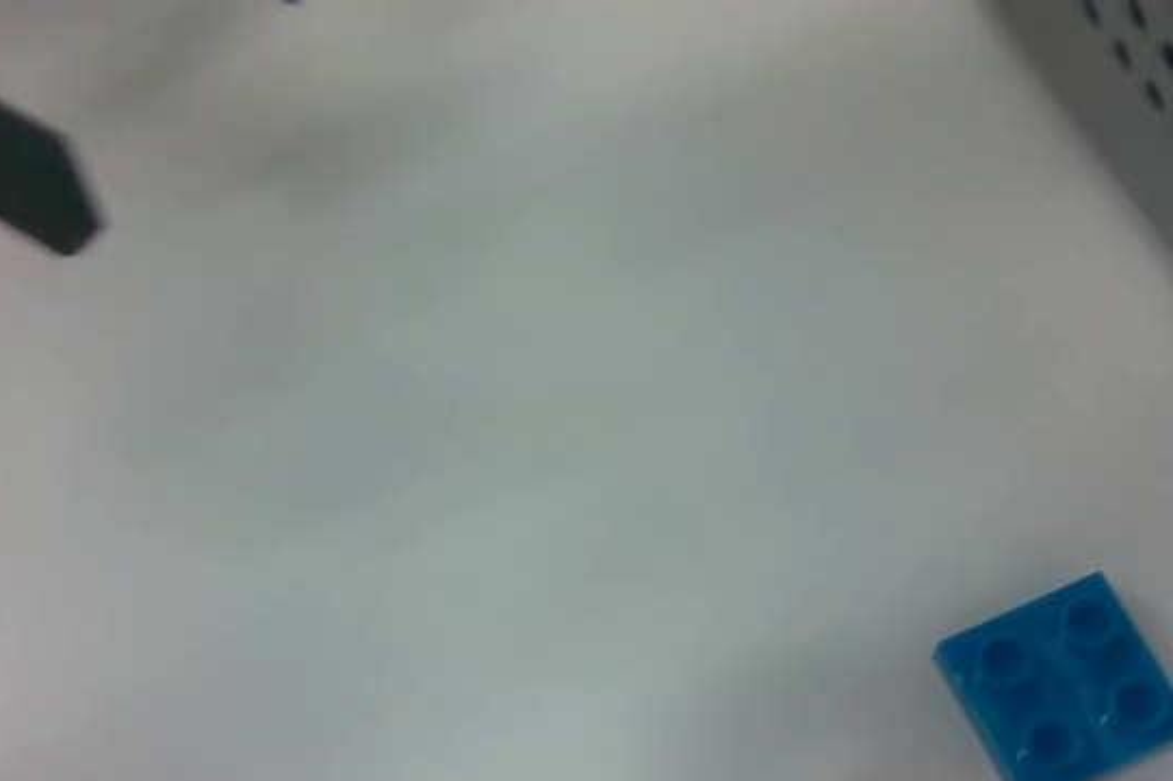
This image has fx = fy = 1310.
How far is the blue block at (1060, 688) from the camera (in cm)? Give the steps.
Real size ≈ 3.1 cm
Edge pixels: (1020, 607), (1102, 772)
Apparent size = √((1102 - 1020)² + (772 - 607)²) = 184 px
Depth = focal length × real size / apparent size = 1310 × 3.1 / 184 = 22.1 cm
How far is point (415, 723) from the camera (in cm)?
26.5
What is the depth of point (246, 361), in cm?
30.0
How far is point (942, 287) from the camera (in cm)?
27.2
